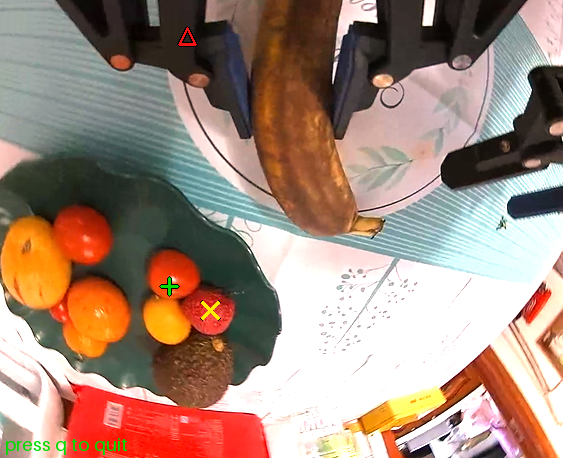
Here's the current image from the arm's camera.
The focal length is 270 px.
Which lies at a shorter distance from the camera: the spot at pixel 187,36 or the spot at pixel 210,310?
The spot at pixel 187,36 is nearer the lens.
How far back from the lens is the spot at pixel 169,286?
Roughly 13.8 centimetres.
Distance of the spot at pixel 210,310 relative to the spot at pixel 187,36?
14.1 centimetres or so.
